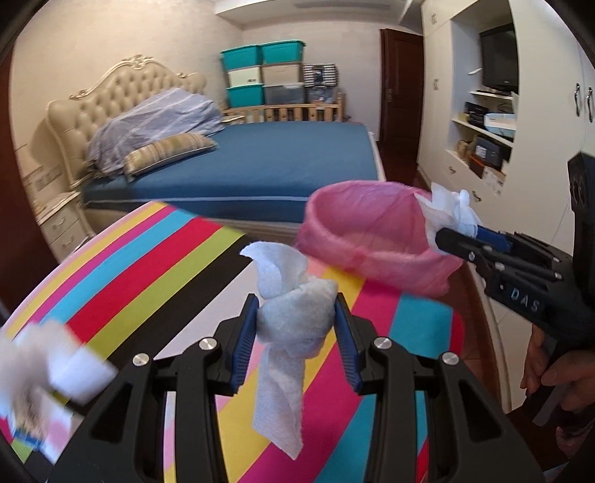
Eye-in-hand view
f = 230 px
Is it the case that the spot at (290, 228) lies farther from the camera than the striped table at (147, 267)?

Yes.

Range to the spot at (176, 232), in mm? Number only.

325

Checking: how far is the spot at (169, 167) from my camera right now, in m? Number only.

1.054

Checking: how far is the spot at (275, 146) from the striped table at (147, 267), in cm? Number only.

109.0

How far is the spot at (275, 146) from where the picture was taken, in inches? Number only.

47.0

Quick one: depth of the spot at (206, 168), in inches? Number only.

37.9

